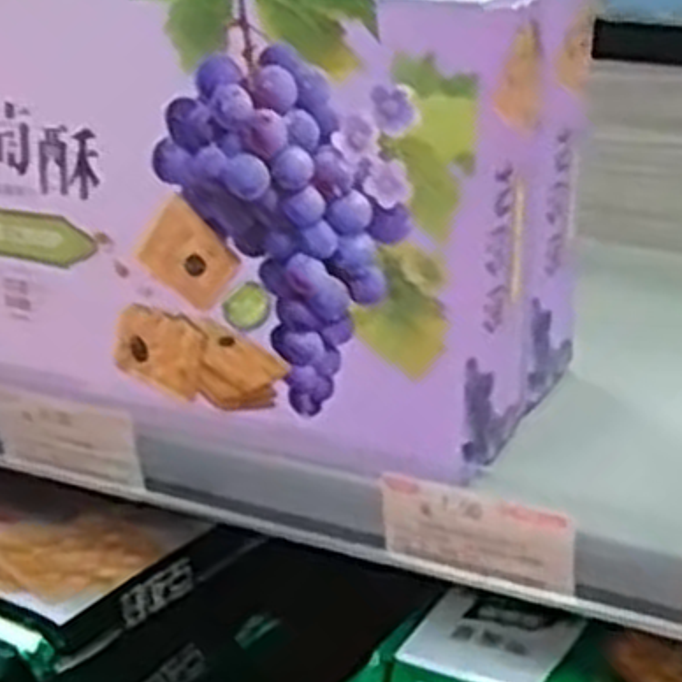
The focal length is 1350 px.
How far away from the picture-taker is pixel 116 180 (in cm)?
39.1

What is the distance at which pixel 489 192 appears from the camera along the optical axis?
35.7 cm

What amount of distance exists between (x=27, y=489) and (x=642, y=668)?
0.836ft

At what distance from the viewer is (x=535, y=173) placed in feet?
1.281

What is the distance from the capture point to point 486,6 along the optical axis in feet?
1.123

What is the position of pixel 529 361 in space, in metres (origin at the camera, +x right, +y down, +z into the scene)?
(0.059, 0.006, 0.416)

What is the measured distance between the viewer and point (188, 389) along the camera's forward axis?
0.404 m

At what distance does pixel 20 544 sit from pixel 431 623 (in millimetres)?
161

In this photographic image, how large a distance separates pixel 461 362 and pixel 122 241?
0.355 feet

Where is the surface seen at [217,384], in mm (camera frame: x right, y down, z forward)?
(-37, 13, 400)

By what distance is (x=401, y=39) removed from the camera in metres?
0.341

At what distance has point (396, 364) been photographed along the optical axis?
372 mm

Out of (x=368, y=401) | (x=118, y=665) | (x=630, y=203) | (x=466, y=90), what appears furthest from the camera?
(x=630, y=203)

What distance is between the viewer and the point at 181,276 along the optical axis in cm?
39.1

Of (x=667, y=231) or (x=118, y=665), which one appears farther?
(x=667, y=231)

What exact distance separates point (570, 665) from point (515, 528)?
0.082 metres

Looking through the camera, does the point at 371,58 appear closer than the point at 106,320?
Yes

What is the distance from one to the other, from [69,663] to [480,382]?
18.1cm

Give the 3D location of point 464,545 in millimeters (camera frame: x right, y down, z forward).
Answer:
(34, 56, 373)

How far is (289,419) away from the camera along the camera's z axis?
1.281 feet

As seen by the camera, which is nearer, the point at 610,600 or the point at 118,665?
the point at 610,600

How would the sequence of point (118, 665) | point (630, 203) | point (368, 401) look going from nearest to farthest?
point (368, 401) → point (118, 665) → point (630, 203)

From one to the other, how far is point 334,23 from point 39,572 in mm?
236
